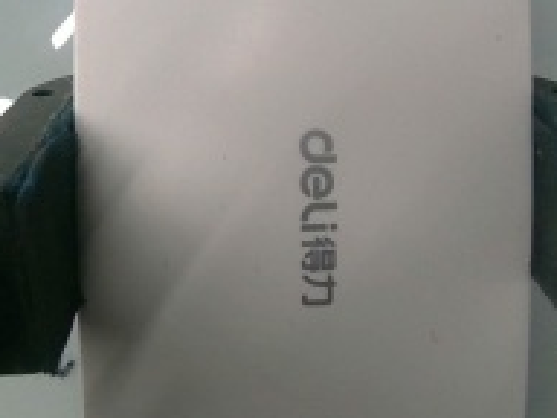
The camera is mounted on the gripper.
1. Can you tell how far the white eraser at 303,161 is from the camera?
8.6cm
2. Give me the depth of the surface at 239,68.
8.4cm
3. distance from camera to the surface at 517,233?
9.0cm
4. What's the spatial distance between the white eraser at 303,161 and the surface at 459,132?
2.2cm
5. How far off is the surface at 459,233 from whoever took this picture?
8.9cm
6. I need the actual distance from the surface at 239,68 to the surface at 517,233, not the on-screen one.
4.5cm
